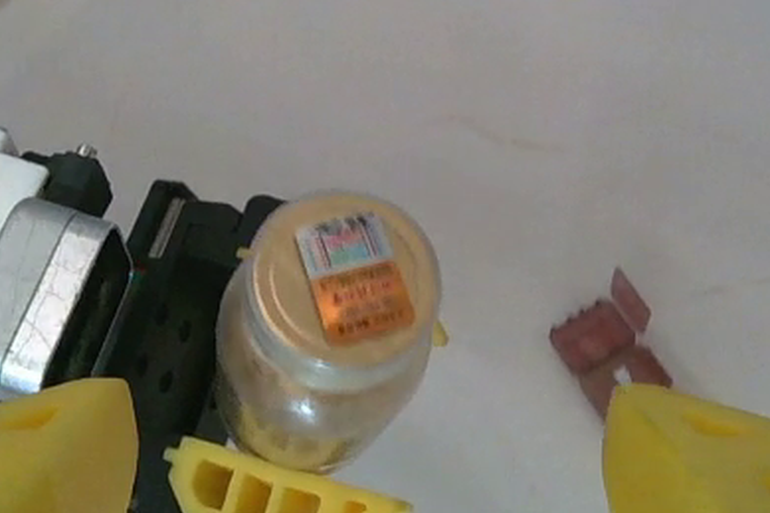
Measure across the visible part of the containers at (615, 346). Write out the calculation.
True size ≈ 4.6 cm
Endpoints: (573, 375), (647, 326)
Size in the image = √((647 - 573)² + (375 - 326)²) = 89 px
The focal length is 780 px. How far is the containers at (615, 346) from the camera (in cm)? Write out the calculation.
Depth = focal length · true size / size in the image = 780 · 4.6 / 89 = 40.3 cm
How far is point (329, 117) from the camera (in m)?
0.536
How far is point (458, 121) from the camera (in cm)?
51.0
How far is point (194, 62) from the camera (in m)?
0.592
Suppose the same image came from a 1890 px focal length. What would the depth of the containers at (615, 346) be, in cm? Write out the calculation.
Depth = focal length · true size / size in the image = 1890 · 4.6 / 89 = 97.7 cm
